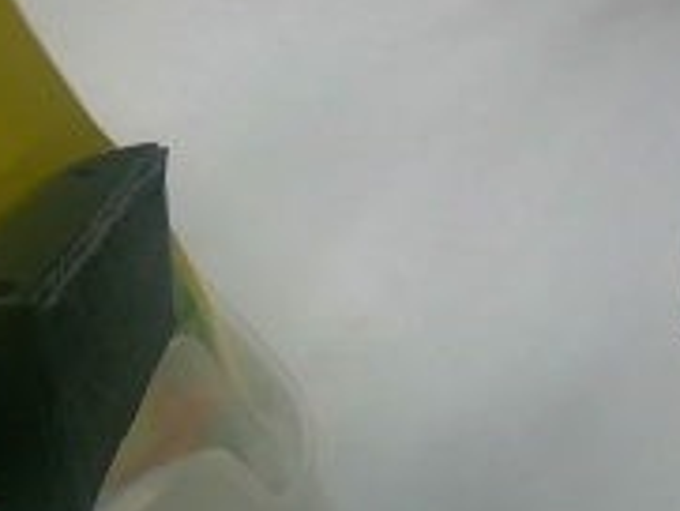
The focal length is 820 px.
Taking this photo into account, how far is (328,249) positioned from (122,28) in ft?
0.557

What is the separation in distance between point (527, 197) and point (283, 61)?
0.118 meters

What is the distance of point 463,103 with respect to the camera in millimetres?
272

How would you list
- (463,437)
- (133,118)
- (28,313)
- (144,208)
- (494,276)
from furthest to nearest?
(133,118) > (494,276) > (463,437) > (144,208) > (28,313)

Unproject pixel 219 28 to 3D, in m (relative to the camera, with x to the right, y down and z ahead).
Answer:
(-0.049, -0.094, 0.335)

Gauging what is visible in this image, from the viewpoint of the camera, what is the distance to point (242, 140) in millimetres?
286

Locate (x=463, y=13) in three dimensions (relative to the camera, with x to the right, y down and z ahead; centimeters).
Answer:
(4.7, -9.2, 30.4)

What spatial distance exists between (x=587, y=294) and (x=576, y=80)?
0.087 meters

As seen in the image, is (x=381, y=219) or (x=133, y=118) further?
(x=133, y=118)

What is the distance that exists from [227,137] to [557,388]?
5.90 inches

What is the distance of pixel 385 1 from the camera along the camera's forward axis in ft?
1.051

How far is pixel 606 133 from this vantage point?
9.80 inches

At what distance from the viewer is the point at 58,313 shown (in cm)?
7.6

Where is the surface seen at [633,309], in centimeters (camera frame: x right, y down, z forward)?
(7.6, 1.4, 20.8)

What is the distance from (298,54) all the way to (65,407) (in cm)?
25.1

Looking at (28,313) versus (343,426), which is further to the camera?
(343,426)

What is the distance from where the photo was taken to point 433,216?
0.244 meters

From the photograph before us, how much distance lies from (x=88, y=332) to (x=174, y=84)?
0.248m

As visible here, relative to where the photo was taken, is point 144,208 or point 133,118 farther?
point 133,118

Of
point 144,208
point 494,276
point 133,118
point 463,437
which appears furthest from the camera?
point 133,118

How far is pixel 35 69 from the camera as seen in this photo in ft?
0.400

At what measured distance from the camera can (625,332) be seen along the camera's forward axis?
204mm

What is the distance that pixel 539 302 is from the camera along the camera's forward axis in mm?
216
